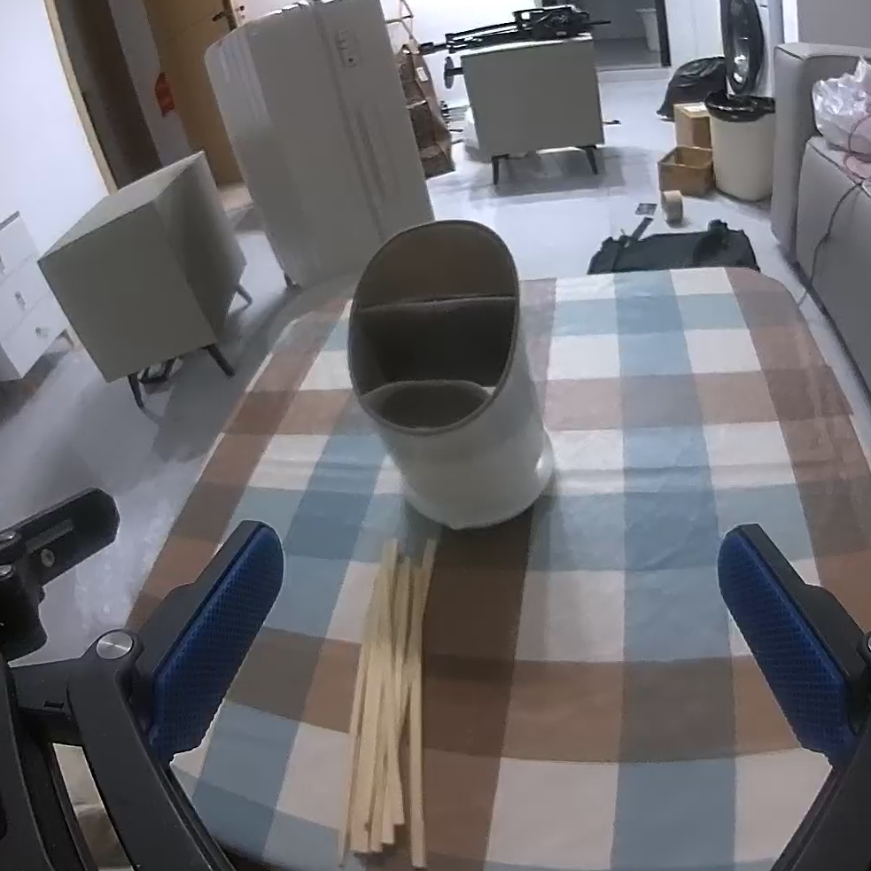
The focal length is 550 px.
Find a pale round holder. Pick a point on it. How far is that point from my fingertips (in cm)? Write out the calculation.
Where the fingertips would meet: at (509, 523), depth ≈ 12.9 cm
Pale round holder: at (437, 354), depth ≈ 34.8 cm
Ahead = object depth - fingertip depth = 34.8 - 12.9 = 21.9 cm
Right of the fingertips ≈ -4.4 cm
Down from the fingertips ≈ -4.8 cm
Distance = √(ahead² + right² + down²) = √(21.9² + (-4.4)² + (-4.8)²) = 22.8 cm
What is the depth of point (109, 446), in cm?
108.7
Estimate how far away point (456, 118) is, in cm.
248.9
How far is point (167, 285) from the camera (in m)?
1.009
